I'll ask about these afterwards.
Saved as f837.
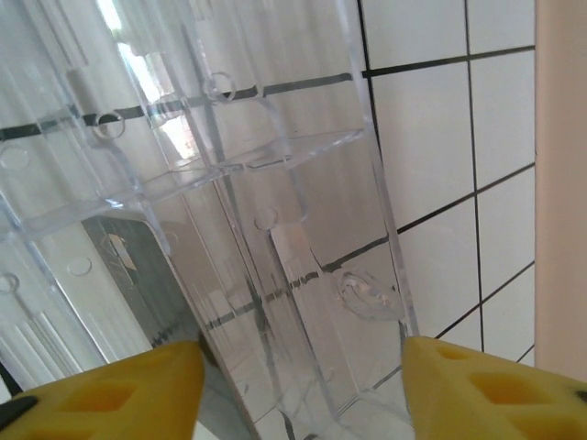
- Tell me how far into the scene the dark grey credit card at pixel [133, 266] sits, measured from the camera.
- 0.136 m
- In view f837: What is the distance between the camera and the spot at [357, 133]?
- 0.206 m
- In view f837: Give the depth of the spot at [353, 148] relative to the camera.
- 0.205 m
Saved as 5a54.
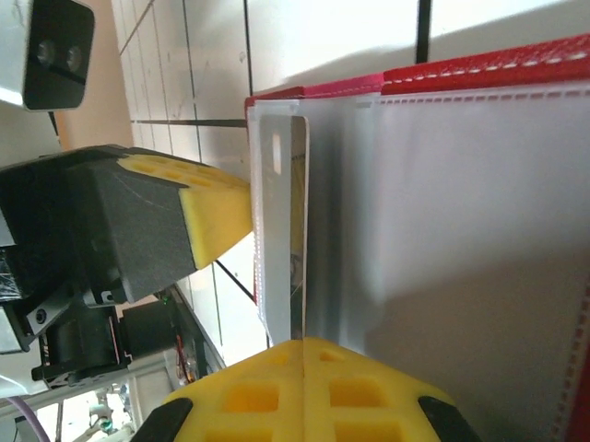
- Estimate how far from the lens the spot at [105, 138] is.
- 0.635 m
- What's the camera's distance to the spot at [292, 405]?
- 0.061 m
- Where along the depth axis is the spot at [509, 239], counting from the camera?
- 0.069 m
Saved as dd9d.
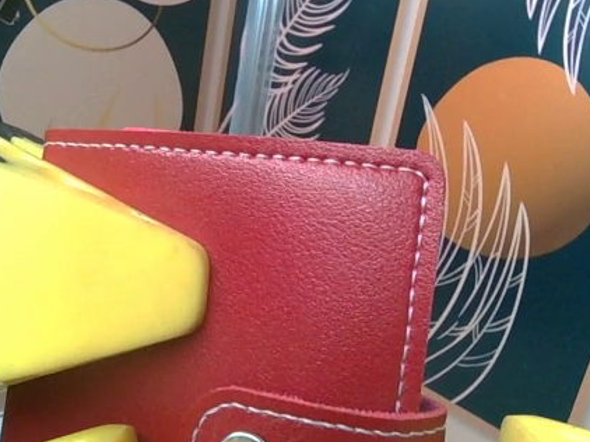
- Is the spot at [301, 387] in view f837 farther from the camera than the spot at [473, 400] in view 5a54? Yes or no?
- yes
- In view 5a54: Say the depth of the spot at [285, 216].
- 0.114 m
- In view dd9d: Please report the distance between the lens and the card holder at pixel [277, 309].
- 0.089 m
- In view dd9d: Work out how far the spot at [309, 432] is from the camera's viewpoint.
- 0.081 m
